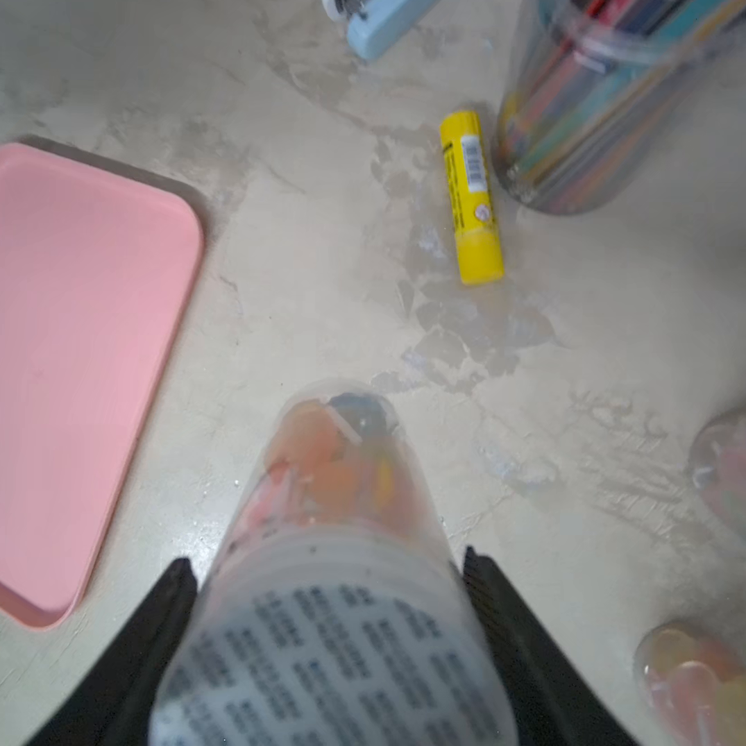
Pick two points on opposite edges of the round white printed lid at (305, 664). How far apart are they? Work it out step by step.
Real span: about 4.1 cm
Opposite edges: (170, 664), (491, 664)
Span in pixels = 491 - 170 = 321 px
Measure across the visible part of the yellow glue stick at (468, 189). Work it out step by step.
Real span: about 10.0 cm
Opposite edges: (457, 112), (483, 282)
Span in pixels = sqrt((483 - 457)^2 + (282 - 112)^2) = 172 px
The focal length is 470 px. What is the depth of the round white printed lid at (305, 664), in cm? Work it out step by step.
Distance = focal length * real span / span in pixels = 470 * 4.1 / 321 = 6.0 cm
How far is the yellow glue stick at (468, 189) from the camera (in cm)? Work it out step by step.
Distance = focal length * real span / span in pixels = 470 * 10.0 / 172 = 27.3 cm
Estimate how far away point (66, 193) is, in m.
0.377
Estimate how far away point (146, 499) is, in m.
0.337
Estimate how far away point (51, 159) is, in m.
0.381
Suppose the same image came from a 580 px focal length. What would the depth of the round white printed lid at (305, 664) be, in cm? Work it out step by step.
Distance = focal length * real span / span in pixels = 580 * 4.1 / 321 = 7.4 cm
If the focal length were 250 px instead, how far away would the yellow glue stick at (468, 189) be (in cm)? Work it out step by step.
Distance = focal length * real span / span in pixels = 250 * 10.0 / 172 = 14.5 cm
